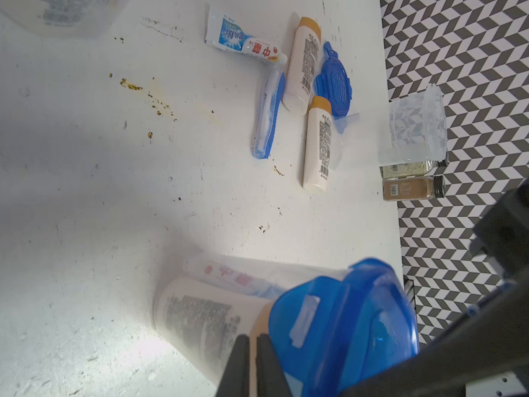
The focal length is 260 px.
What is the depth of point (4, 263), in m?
0.131
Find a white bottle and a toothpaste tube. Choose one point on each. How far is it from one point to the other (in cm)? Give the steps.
White bottle: pixel (307, 42), depth: about 32.5 cm
Toothpaste tube: pixel (225, 36), depth: about 24.3 cm
Difference in the image plane: about 10.6 cm
Depth difference = 32.5 - 24.3 = 8.2 cm
Distance = sqrt(difference in the image plane^2 + depth difference^2) = sqrt(10.6^2 + 8.2^2) = 13.4 cm
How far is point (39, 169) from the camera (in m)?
0.144
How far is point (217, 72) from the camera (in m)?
0.244
